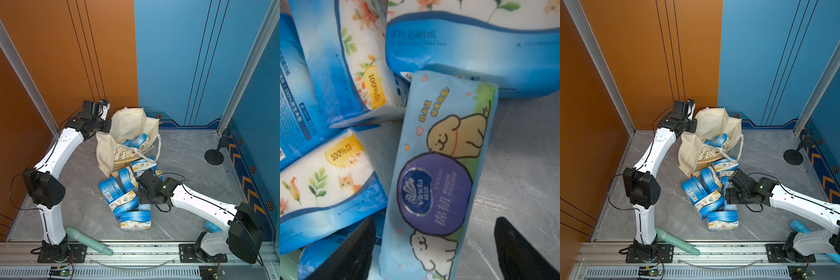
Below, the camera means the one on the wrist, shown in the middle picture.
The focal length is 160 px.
Depth-wise, along the approach, the pale-blue Vinda pack at (x=434, y=170) lies in front of the fingers by 13 mm.
Along its own axes, the gripper should go toward the pale-blue Vinda pack at (x=434, y=170) by 1 mm to the left and 30 mm up.
